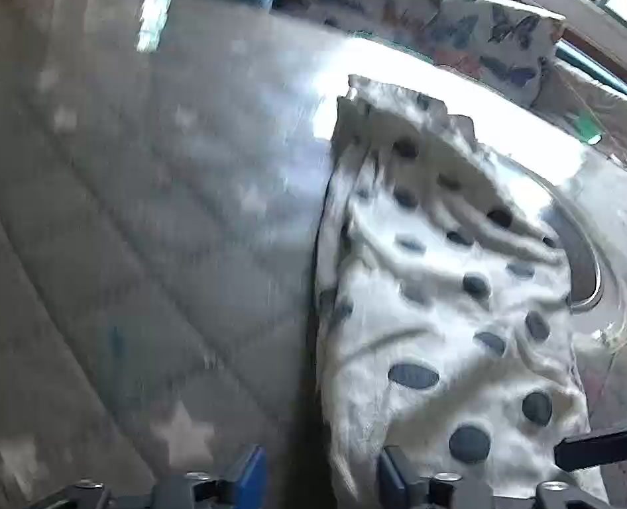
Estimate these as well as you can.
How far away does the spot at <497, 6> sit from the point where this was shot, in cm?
174.1 cm.
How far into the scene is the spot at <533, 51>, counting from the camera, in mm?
Close to 1826 mm.
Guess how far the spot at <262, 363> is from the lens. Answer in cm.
Roughly 22.5 cm from the viewpoint.
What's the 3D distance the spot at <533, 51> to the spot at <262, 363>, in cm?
Somewhere around 208.0 cm.
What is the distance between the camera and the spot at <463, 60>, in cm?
Depth: 183.0 cm.
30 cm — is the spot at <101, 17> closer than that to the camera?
Nope.
